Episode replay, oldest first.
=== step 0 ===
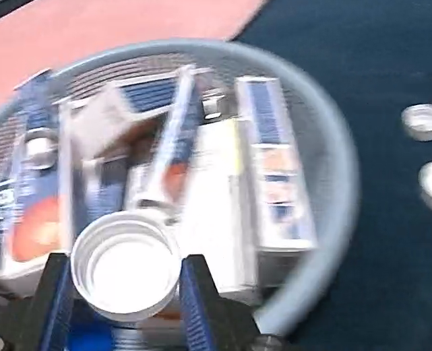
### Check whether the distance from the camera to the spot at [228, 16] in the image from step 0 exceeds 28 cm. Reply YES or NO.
YES.

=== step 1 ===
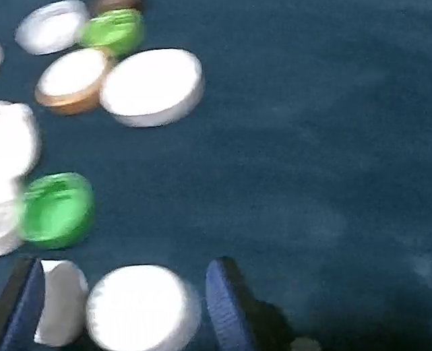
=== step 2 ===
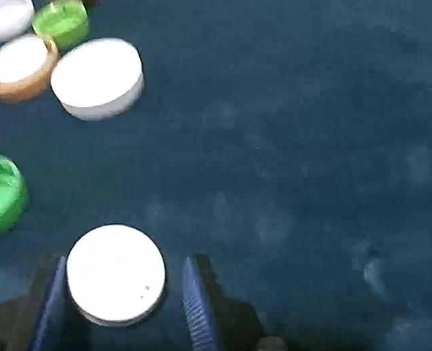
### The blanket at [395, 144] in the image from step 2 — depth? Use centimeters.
Somewhere near 16.0 cm.

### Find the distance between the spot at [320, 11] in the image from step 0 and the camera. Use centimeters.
Around 46.7 cm.

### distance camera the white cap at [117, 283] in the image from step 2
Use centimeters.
I'd estimate 11.8 cm.

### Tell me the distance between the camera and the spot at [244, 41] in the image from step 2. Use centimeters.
Its depth is about 19.9 cm.

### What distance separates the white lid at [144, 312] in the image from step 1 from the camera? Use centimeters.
12.0 cm.

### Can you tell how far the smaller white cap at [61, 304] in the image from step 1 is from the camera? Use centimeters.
Somewhere near 13.1 cm.

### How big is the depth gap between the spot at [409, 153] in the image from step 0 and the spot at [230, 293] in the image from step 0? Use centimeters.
Roughly 13.1 cm.

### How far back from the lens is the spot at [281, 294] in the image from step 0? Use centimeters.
Its depth is about 16.4 cm.

